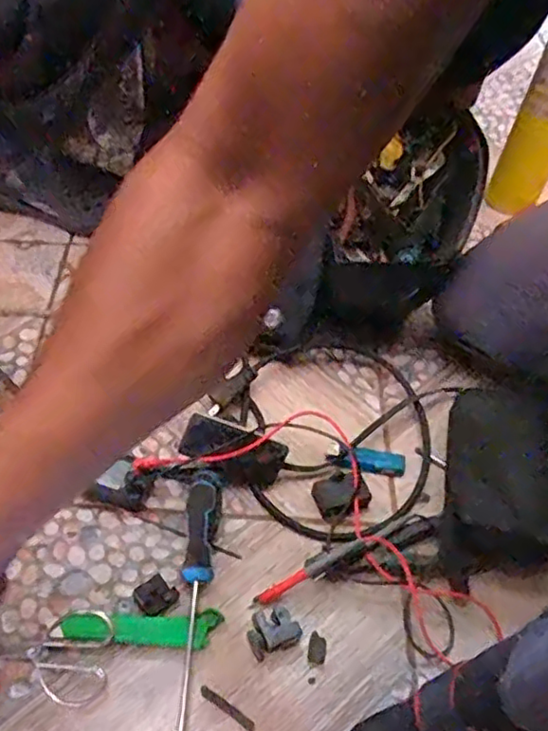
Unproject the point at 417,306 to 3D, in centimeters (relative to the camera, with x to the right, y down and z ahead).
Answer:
(16.4, -6.5, 77.4)

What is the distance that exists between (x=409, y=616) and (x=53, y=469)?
37.2 cm

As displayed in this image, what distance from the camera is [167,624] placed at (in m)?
0.54

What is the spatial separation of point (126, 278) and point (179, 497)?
0.34 meters

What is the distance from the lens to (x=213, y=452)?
0.62m

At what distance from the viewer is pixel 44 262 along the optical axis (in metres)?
0.85

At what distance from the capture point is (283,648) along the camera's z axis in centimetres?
53.3

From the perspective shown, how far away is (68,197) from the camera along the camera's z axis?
895 mm

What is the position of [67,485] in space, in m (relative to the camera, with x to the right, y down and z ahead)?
(-0.109, 0.064, 0.327)

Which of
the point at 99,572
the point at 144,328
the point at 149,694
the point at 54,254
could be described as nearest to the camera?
the point at 144,328

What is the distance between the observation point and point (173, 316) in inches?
12.69

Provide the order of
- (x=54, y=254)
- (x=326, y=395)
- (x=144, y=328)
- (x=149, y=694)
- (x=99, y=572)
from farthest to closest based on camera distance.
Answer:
(x=54, y=254)
(x=326, y=395)
(x=99, y=572)
(x=149, y=694)
(x=144, y=328)

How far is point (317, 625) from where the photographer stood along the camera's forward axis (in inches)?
21.67

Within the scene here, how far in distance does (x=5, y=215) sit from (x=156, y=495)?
48.0cm

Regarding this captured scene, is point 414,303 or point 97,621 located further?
point 414,303

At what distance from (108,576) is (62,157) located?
0.58 meters

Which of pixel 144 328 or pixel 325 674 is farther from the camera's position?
pixel 325 674

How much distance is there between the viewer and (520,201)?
3.181ft

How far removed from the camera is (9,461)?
0.995 ft

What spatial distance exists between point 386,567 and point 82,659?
281 mm

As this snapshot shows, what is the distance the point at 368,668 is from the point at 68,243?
652 mm

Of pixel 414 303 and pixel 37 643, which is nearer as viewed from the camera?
pixel 37 643

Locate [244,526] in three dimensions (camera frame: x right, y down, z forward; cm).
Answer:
(-2.9, 15.6, 60.9)
